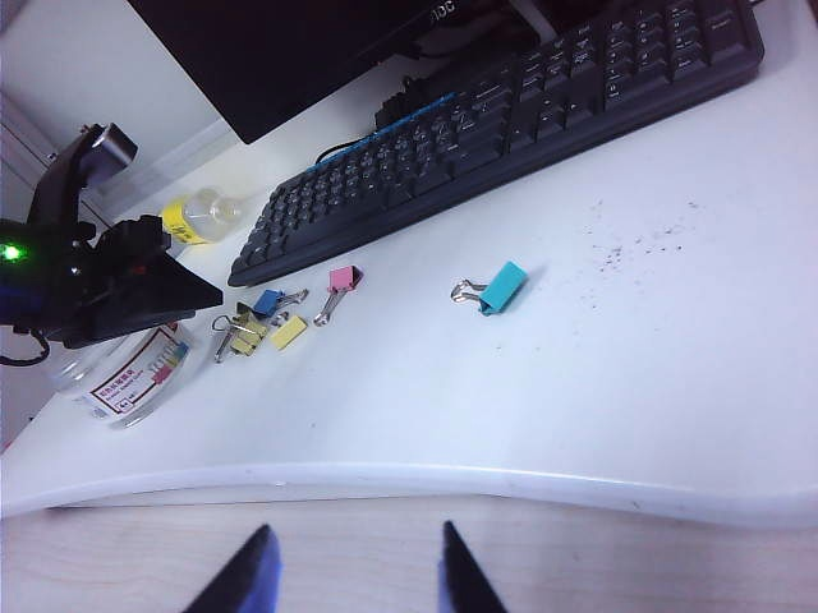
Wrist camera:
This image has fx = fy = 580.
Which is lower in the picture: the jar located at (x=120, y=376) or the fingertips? The fingertips.
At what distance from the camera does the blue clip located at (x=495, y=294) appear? Roughly 28.3 centimetres.
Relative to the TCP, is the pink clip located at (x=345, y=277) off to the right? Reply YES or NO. NO.
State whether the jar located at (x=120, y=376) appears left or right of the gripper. Left.
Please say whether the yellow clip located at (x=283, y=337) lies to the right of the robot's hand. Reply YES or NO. NO.
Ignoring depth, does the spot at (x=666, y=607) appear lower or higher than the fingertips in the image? Lower.
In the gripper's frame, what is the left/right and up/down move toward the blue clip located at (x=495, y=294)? Right: 4.4 centimetres, then down: 6.2 centimetres.
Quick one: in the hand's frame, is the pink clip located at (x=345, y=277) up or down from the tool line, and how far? Down: 11.5 centimetres.
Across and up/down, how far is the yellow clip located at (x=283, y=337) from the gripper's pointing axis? Left: 9.0 centimetres, then down: 15.0 centimetres.
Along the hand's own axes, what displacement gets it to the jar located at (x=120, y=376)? Left: 21.6 centimetres, then down: 19.0 centimetres, then forward: 27.5 centimetres.
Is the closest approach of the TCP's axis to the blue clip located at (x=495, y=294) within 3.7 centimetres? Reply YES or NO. NO.
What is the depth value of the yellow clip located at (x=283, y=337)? Roughly 40.6 centimetres.
